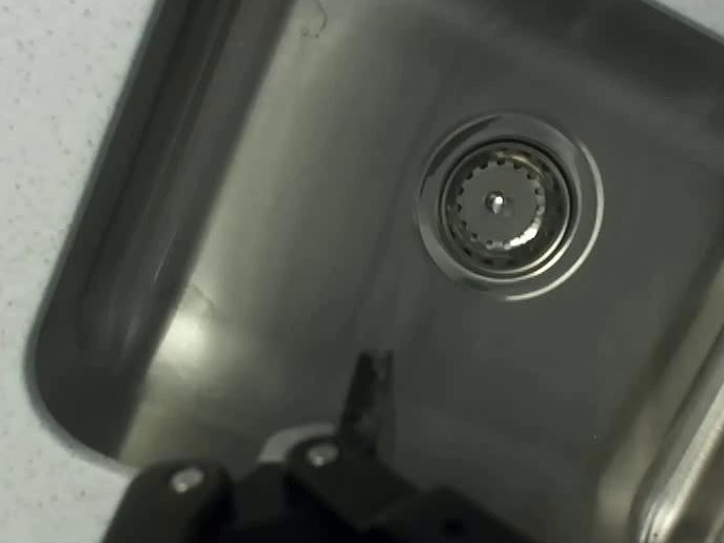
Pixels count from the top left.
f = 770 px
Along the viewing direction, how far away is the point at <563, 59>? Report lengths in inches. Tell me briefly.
The depth of the point at <563, 59> is 17.3 in.

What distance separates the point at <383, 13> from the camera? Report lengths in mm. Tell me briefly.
The point at <383, 13> has a depth from the camera of 443 mm.

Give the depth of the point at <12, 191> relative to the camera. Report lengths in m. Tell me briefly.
Measured from the camera, the point at <12, 191> is 0.317 m away.

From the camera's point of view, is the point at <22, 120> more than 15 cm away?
Yes.

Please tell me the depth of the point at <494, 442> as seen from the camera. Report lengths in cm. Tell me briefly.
The z-distance from the camera to the point at <494, 442> is 50.1 cm.

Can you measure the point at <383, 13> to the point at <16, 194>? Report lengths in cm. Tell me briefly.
The 3D distance between the point at <383, 13> and the point at <16, 194> comes to 22.6 cm.

